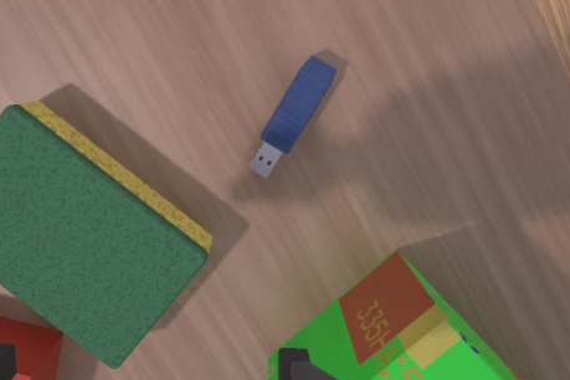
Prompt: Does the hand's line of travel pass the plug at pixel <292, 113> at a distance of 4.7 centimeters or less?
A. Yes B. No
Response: B.

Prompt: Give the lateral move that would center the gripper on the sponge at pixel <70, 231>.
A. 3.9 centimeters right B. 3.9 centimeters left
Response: B.

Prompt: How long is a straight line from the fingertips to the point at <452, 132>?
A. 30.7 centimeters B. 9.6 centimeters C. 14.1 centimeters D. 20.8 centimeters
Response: C.

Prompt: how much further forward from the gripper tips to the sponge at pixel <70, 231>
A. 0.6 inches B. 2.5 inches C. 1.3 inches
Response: B.

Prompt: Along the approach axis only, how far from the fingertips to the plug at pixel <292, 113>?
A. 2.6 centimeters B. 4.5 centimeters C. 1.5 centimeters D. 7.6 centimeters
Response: D.

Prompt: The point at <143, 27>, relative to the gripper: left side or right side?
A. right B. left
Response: B.

